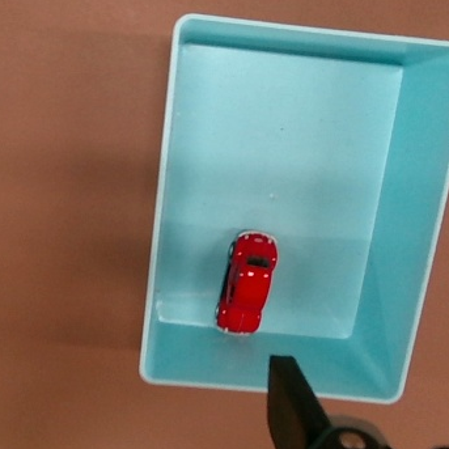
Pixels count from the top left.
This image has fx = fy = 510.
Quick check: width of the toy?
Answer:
4.5 cm.
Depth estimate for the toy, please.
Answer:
49.6 cm.
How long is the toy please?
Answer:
10.6 cm.
